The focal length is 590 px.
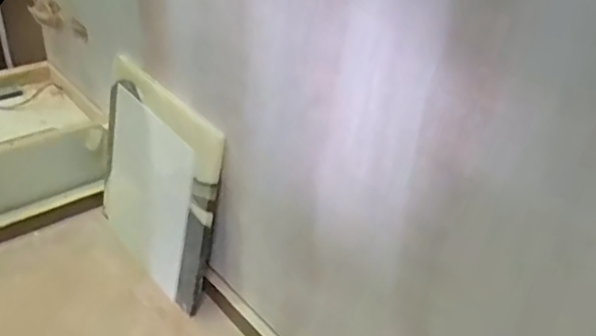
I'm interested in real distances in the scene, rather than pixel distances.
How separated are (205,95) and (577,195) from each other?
0.553 m

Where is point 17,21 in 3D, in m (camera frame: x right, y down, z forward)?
(-0.845, -0.442, 1.775)

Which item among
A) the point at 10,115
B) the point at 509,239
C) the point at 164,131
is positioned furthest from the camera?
the point at 10,115

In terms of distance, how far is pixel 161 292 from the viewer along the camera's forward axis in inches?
41.95

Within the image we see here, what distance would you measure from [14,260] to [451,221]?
0.893 m

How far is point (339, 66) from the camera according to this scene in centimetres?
62.8

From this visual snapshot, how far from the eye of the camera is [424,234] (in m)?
0.625

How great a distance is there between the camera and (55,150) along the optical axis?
1.194m

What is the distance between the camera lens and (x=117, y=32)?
40.97 inches

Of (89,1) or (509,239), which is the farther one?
(89,1)

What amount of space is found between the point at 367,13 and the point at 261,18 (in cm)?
19.6

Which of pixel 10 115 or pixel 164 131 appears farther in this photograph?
pixel 10 115

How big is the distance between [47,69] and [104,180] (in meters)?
0.382

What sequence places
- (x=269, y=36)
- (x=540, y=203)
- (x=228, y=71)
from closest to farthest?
(x=540, y=203)
(x=269, y=36)
(x=228, y=71)

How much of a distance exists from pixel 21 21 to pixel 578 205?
1.731 metres

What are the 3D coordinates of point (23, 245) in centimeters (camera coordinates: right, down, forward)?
(-54.5, 15.3, 117.2)

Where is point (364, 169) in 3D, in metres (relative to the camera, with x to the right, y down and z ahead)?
(0.077, 0.002, 0.679)

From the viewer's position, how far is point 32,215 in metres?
1.208

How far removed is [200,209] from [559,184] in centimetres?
60.8

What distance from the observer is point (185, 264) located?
3.313ft

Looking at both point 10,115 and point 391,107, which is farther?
point 10,115

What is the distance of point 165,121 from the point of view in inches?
38.73

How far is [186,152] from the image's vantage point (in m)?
0.950
